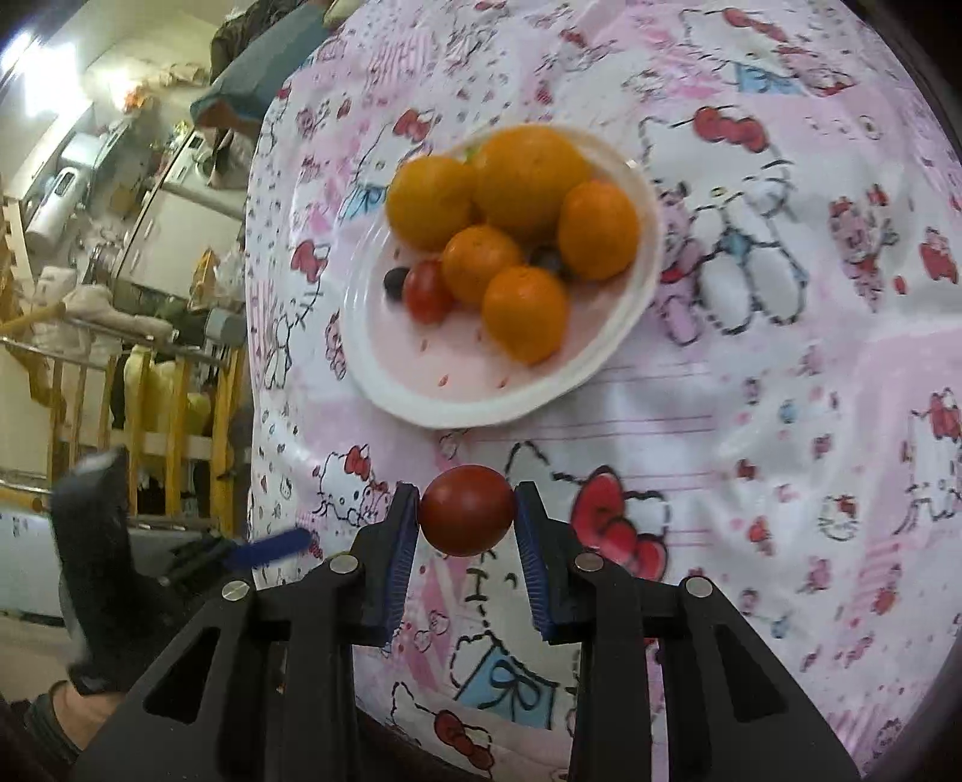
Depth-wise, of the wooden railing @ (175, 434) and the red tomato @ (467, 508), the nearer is the red tomato.
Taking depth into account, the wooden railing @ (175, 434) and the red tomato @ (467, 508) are one thousand six hundred forty-one millimetres apart.
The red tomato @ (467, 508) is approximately thirty-three millimetres in width.
